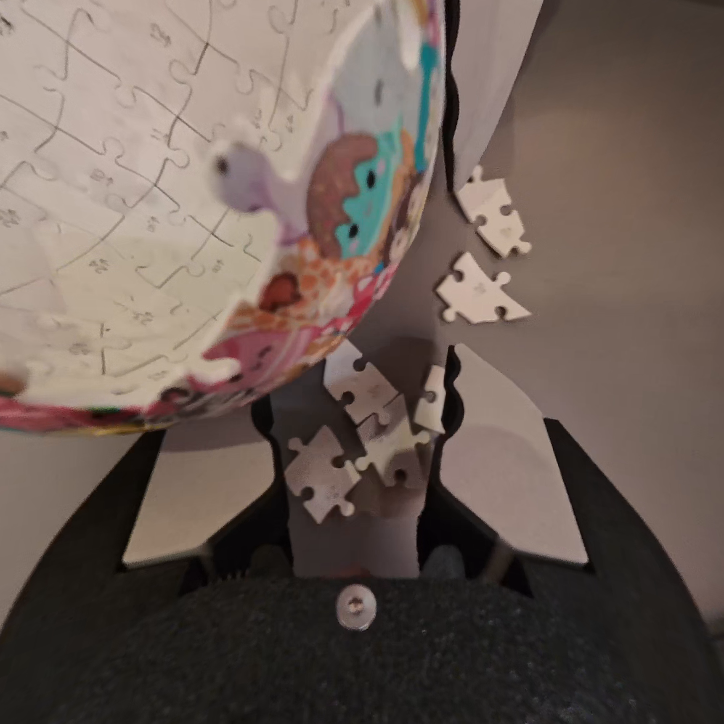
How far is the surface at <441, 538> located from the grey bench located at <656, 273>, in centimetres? 18 centimetres
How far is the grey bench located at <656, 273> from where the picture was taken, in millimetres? 168 millimetres
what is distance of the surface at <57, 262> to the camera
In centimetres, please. 9 centimetres
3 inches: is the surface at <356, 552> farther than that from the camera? Yes
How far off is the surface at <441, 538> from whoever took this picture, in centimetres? 7 centimetres
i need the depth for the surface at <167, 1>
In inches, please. 4 inches
